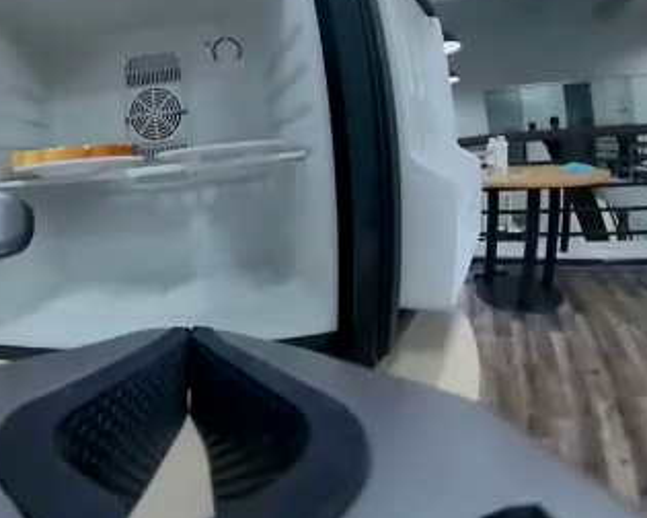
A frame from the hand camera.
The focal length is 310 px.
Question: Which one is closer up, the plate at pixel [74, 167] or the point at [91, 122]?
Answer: plate at pixel [74, 167]

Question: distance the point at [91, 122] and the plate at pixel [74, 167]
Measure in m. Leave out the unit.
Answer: 0.206

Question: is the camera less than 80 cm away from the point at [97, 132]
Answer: yes

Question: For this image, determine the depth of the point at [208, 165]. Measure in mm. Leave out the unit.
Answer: 279

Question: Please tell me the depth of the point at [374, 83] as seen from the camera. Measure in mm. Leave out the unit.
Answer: 237

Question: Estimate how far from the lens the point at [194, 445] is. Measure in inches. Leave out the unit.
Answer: 9.2

